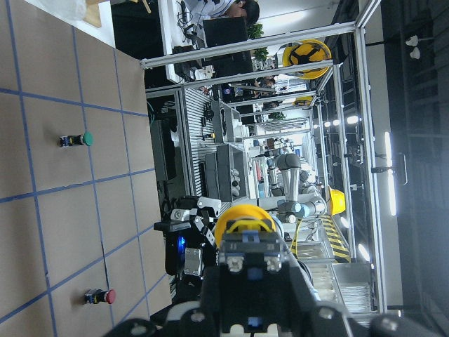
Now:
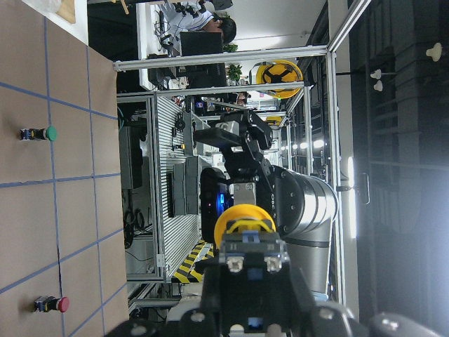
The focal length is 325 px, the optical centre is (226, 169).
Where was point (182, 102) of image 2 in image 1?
[210, 90]
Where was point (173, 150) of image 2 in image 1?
[204, 140]
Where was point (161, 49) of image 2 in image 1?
[185, 40]
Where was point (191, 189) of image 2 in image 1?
[224, 178]
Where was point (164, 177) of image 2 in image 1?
[197, 167]
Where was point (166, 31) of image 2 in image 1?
[189, 21]
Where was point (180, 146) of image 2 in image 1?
[210, 135]
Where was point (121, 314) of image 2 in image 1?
[164, 300]
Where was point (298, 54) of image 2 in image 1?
[324, 33]
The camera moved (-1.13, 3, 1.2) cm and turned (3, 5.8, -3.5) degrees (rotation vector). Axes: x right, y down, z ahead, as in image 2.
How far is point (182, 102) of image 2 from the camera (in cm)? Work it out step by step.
Match in image 1: (210, 90)
Lens distortion: small
With the camera's turn undone = (210, 90) rotated by (-3, -5.8, 3.5) degrees = (181, 105)
Shift in y = 105 − 102 = 3 px, too small to triangulate
Depth ≈ 282.1 cm
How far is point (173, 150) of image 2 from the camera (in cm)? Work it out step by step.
Match in image 1: (204, 140)
Lens distortion: small
With the camera's turn undone = (204, 140) rotated by (-3, -5.8, 3.5) degrees = (172, 155)
Shift in y = 155 − 150 = 5 px, too small to triangulate
Depth ≈ 235.2 cm
